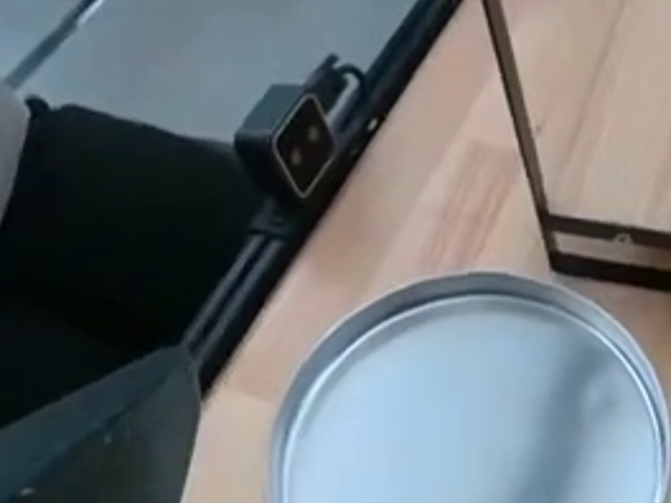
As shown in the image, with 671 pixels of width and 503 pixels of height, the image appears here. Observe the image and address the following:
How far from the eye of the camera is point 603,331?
0.14 m

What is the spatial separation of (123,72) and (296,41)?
0.47 m

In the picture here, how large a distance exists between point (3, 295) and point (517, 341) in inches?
19.03

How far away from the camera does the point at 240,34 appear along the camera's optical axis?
7.005 feet

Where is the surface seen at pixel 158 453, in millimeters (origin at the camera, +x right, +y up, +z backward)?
(-19, -22, -94)

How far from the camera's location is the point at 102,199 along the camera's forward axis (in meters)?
0.56

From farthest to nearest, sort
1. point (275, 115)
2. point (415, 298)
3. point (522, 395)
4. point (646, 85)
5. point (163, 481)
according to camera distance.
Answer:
1. point (275, 115)
2. point (646, 85)
3. point (415, 298)
4. point (522, 395)
5. point (163, 481)

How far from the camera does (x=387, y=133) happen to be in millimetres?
481

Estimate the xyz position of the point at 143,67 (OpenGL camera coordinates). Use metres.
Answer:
(-0.485, 0.475, -2.172)

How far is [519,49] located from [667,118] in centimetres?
14.8

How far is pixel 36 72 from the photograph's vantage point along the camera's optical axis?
7.602 feet

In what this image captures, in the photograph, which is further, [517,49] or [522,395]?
[517,49]

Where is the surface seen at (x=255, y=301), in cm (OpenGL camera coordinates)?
(-4.0, -2.5, -43.0)

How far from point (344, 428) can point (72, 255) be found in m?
0.43

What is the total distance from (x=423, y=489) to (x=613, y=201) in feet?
0.78

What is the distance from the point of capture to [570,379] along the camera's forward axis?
0.450ft

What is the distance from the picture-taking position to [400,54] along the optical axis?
51.8cm

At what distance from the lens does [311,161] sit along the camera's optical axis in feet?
1.46

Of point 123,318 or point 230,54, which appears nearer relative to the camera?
point 123,318

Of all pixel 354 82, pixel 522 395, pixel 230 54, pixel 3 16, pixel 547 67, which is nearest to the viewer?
pixel 522 395

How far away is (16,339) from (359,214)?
24.4 centimetres

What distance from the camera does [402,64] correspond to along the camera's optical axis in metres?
0.51

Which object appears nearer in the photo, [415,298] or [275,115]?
[415,298]
